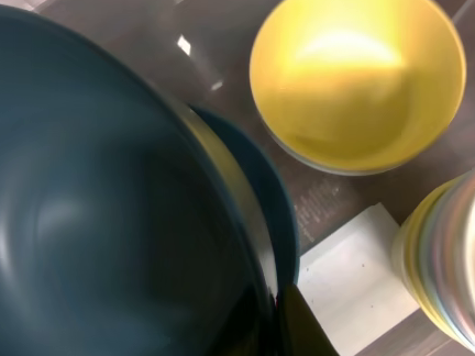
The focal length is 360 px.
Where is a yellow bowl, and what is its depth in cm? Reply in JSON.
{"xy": [360, 59], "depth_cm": 24.3}
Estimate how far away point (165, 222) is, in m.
0.14
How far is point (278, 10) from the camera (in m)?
0.21
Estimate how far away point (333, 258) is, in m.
0.24
